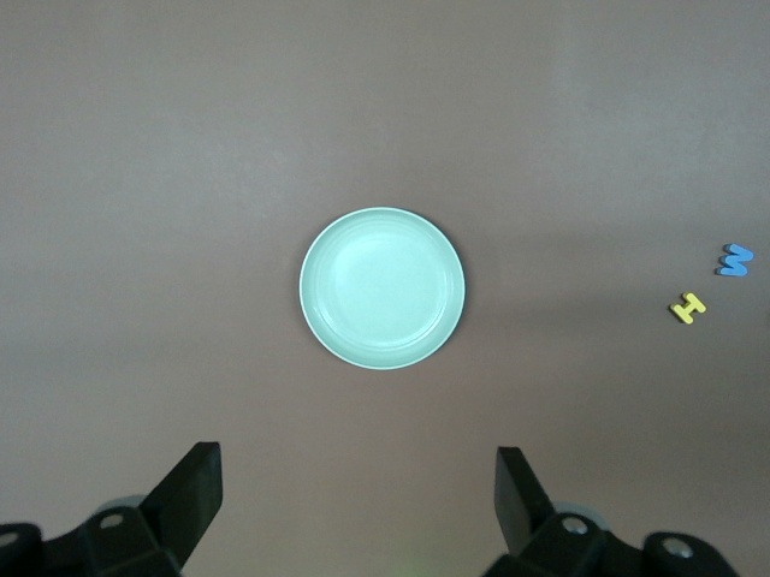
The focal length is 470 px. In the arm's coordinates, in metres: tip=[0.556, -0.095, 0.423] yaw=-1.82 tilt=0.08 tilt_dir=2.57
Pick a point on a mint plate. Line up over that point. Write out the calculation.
Mint plate: pixel (381, 290)
Spot straight below the gripper: (388, 288)
Gap right in the image ~ -0.009 m
Gap up in the image ~ -0.002 m
Image right, in the arm's axes = (cos(yaw), sin(yaw)) = (cos(-1.82), sin(-1.82)) = (-0.247, -0.969)
Image up, in the arm's axes = (-sin(yaw), cos(yaw)) = (0.969, -0.247)
Move = gap right * image right + gap up * image up = -0.009 * (-0.247, -0.969) + (-0.002) * (0.969, -0.247) = (0.000, 0.009) m
Target = tip + move = (0.556, -0.095) + (0.000, 0.009) = (0.556, -0.086) m
Distance to move = sqrt(0.000**2 + 0.009**2) = 0.009 m
Lined up before moving (within 0.02 m)? 0.009 < 0.02, so yes
